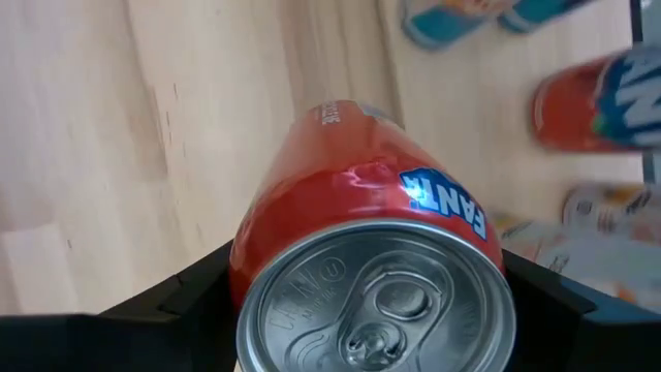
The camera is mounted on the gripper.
- forward distance from the jaw tips along the gripper's pointing direction to the blue can at pixel [517, 24] (millimeters): 169
- the blue can at pixel [517, 24] vertical displacement from TCP boresight, wrist camera (millimeters; positive means down): -82
- range to the red Fanta can at pixel [370, 289] from gripper tips (millimeters): 39
